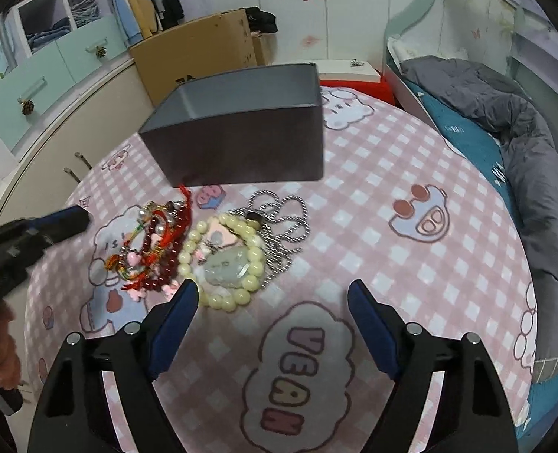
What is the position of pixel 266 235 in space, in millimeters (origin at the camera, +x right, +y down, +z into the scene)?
(-8, 6, 159)

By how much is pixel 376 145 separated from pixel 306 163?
0.273 ft

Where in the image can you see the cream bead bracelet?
[222,262]

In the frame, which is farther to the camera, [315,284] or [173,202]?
[173,202]

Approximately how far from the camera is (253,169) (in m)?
0.175

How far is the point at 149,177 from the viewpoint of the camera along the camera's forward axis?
0.216m

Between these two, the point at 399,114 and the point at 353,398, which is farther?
the point at 399,114

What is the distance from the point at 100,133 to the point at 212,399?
88.4 cm

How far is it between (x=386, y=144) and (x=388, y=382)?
0.648ft

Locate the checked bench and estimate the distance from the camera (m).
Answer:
(403,173), 0.174 m

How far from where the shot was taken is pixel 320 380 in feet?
0.343

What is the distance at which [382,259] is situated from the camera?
138 mm

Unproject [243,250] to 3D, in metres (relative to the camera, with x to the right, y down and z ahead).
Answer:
(-0.024, 0.016, 0.152)

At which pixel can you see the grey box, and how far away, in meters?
(242, 136), 0.148 meters

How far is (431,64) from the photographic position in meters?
0.784

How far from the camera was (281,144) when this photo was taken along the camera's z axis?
0.153 meters

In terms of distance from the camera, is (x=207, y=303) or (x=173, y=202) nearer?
(x=207, y=303)

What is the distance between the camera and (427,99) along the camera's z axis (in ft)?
2.497

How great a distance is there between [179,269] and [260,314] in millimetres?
65

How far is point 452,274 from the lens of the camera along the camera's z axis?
0.405 feet
